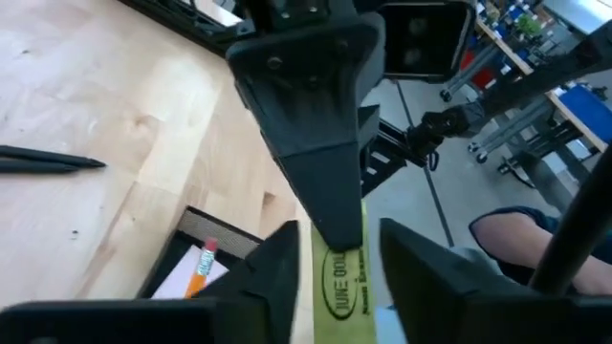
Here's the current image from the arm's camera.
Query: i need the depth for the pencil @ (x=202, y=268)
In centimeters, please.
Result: It's about 16 centimeters away.
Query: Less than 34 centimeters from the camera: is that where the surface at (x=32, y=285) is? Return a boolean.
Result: True
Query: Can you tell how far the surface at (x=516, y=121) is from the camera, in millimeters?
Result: I'd say 3428 millimeters.
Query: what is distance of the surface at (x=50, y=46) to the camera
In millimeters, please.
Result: Approximately 349 millimeters.
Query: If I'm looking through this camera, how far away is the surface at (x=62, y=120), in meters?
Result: 0.31 meters from the camera.
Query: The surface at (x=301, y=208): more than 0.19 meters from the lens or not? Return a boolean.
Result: True
